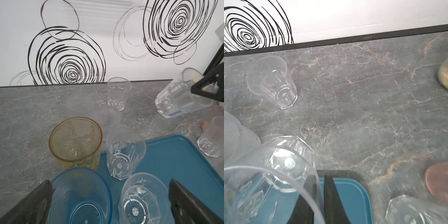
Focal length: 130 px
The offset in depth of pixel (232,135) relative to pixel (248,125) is -3.4 inches.
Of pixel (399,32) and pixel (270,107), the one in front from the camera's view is pixel (270,107).
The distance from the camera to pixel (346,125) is 10.9 inches.
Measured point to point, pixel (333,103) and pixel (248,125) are 8.5 inches apart.
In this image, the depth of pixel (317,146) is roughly 10.4 inches.
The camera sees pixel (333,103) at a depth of 11.6 inches.
